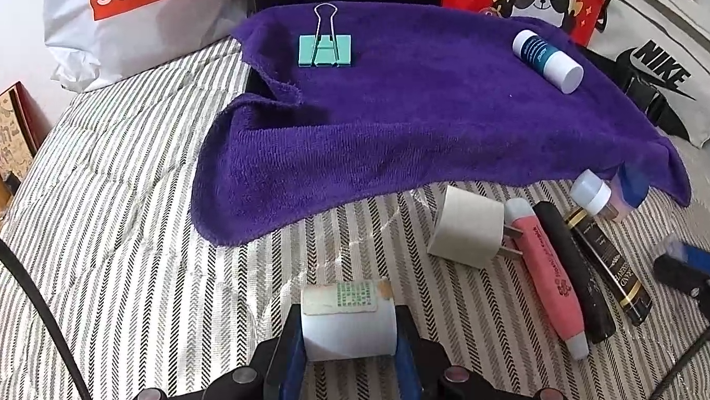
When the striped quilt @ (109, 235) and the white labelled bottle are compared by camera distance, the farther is the striped quilt.
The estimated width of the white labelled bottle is 0.030 m.
